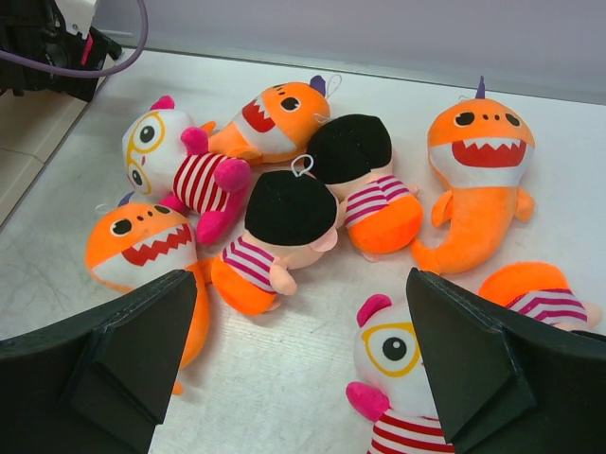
[request] Suppose I rotate this shot 90° clockwise to make it portrait. Will the striped doll at <350, 148> sit higher or lower in the frame than the orange shark at <480, 142>?
[reply] Higher.
[request] If a robot correctly reported which side of the orange shark at <480, 142> the striped doll at <350, 148> is on, what did it report, left or right?
[reply] Left.
